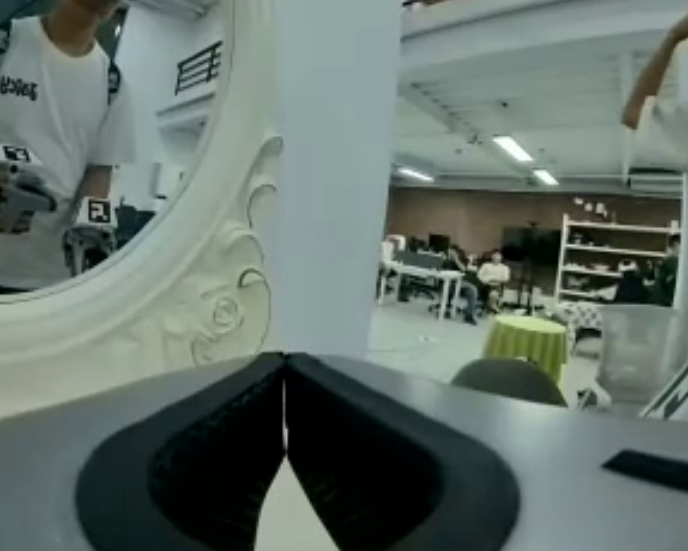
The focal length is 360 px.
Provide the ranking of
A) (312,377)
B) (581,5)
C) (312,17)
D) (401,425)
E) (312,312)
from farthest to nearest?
(581,5) > (312,312) > (312,17) > (312,377) > (401,425)

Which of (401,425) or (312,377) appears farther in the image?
(312,377)

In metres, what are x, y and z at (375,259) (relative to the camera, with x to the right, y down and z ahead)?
(0.063, -0.030, 0.741)

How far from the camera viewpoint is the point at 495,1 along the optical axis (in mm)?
2051

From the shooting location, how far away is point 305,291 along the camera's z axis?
22.72 inches

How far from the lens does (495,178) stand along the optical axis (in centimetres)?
590.6

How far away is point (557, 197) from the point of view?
5961 mm

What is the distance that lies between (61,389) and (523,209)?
22.372 ft

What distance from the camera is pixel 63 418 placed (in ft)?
0.216

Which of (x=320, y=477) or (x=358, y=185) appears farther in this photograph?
(x=358, y=185)

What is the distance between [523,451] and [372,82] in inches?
27.01

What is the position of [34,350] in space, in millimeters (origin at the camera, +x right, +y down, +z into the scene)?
(-275, 87, 268)

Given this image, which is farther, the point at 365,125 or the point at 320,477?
the point at 365,125

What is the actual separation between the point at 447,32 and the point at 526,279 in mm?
4801

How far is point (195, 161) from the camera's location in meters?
0.381

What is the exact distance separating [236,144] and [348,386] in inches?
14.19

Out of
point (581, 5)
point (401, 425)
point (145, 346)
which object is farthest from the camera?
point (581, 5)

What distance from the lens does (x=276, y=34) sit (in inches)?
15.39

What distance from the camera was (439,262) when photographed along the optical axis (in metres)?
5.743

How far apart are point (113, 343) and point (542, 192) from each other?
6947 millimetres

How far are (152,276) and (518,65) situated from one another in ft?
9.767

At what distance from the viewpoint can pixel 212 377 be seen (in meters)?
0.096

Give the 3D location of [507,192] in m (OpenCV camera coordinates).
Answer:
(2.869, -1.325, 6.079)
